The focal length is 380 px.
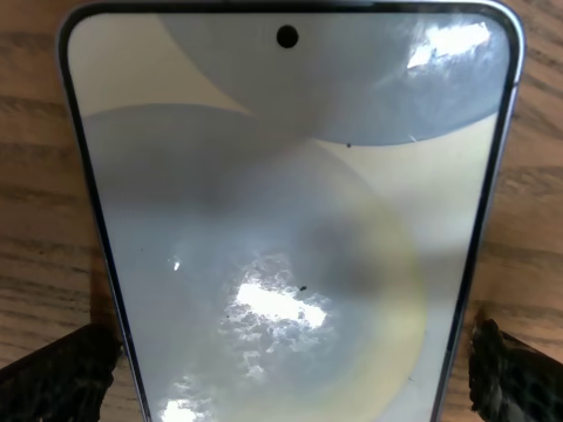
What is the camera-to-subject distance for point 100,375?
9.4 cm

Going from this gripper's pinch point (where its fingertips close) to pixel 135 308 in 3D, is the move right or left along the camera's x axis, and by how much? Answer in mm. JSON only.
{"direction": "left", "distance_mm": 36}

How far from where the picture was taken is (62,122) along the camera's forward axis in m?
0.075

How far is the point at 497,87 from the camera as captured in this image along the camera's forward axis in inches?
2.61

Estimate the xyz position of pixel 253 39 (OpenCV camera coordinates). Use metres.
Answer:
(-0.005, -0.029, 0.064)

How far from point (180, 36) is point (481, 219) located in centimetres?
6.8

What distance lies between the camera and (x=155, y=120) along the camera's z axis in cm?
7.0

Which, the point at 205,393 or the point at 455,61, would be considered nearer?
the point at 455,61

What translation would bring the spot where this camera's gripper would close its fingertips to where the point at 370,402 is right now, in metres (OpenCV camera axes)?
(0.020, 0.015, 0.000)

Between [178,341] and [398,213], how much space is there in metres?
0.058

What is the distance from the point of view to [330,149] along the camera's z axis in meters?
0.072

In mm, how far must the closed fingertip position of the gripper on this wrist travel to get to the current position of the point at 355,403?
22

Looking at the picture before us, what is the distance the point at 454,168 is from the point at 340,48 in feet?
0.103

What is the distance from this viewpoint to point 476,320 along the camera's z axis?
91 millimetres

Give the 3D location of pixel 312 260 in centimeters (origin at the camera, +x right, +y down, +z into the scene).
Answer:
(0.7, 1.1, 8.1)

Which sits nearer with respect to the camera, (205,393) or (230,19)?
(230,19)

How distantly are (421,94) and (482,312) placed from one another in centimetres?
5.6

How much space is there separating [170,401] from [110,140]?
2.66 inches

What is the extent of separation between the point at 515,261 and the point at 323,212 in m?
0.047

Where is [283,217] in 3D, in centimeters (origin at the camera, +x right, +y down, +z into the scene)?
(0.0, 0.1, 7.8)

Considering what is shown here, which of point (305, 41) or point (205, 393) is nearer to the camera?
point (305, 41)

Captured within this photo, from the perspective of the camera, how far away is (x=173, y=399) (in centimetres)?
9.8

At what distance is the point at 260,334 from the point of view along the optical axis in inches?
3.53

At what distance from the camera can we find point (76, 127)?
0.071 m
